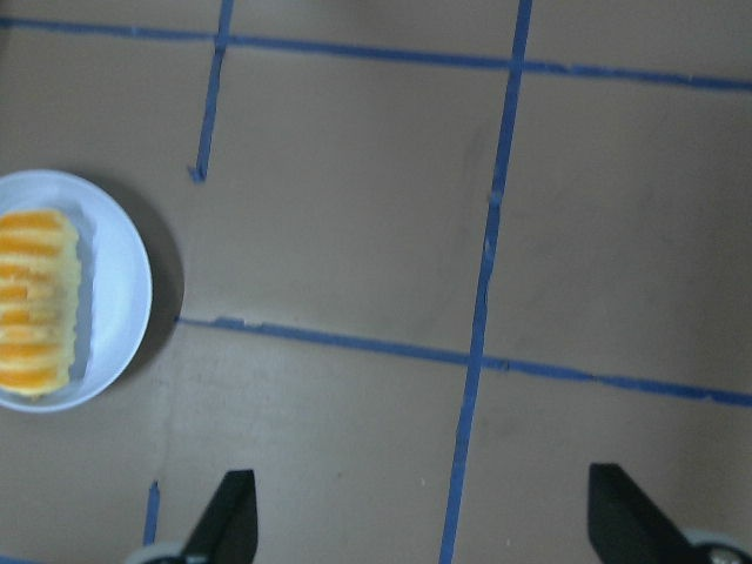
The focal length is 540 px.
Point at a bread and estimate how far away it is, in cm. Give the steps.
Position in the image: (40, 267)
Endpoints: (40, 209), (40, 394)
Apparent size = 394 - 209 = 185 px
True size ~ 14.7 cm
Depth = focal length * true size / apparent size = 540 * 14.7 / 185 = 42.9 cm
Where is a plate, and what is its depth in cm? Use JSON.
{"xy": [115, 273], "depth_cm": 45.7}
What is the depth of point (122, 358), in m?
0.437
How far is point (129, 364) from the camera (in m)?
0.460
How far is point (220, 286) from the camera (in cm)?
45.1
